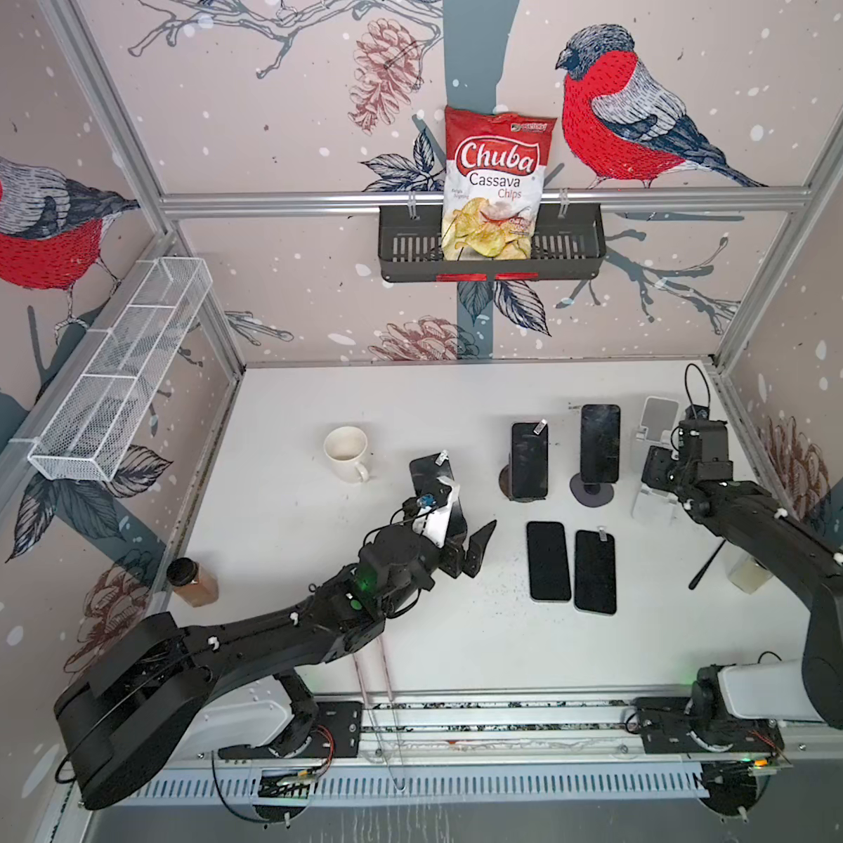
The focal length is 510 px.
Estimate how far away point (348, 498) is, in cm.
100.4
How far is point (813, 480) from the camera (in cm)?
97.0
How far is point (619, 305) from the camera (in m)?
1.177
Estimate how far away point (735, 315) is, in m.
1.180
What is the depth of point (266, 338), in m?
1.223
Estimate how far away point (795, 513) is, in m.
1.022
